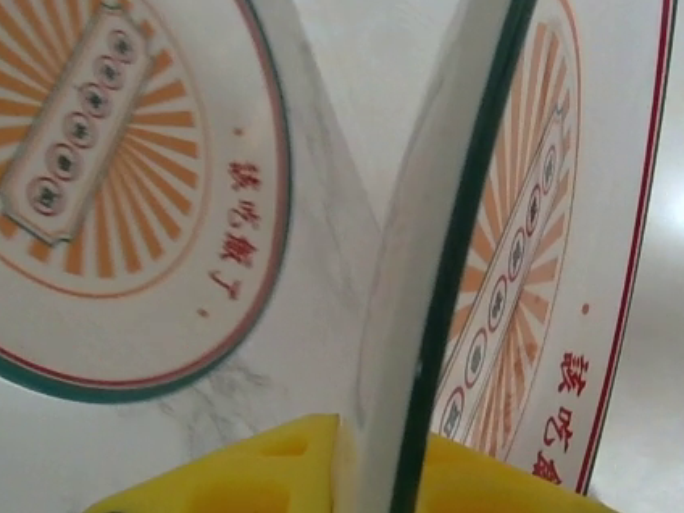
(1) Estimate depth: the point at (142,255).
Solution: 23.6 centimetres
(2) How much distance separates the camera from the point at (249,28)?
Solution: 31.9 centimetres
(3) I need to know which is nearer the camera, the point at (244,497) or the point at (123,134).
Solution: The point at (244,497)
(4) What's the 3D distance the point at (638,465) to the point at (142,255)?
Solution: 44.1 centimetres
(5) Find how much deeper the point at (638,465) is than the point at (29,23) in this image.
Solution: 29.5 centimetres
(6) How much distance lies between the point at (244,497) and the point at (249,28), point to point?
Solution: 28.7 centimetres
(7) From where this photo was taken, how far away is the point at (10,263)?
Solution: 18.8 centimetres
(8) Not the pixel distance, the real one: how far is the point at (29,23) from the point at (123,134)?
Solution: 4.8 centimetres
